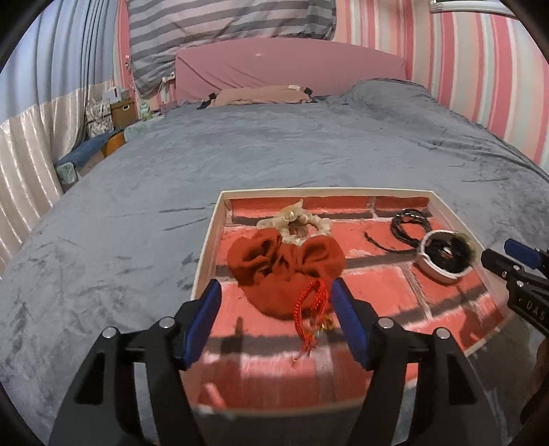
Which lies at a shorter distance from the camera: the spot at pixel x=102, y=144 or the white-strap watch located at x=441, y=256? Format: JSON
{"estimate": "white-strap watch located at x=441, y=256"}
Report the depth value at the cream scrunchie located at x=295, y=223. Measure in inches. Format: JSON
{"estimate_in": 9.5}
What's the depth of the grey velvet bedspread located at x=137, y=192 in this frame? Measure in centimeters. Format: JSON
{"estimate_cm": 34.4}
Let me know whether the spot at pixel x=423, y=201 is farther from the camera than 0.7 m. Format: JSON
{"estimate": false}
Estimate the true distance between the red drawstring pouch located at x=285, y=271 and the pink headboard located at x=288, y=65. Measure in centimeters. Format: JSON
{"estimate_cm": 171.0}
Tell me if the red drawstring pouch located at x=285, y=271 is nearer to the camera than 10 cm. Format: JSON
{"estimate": false}
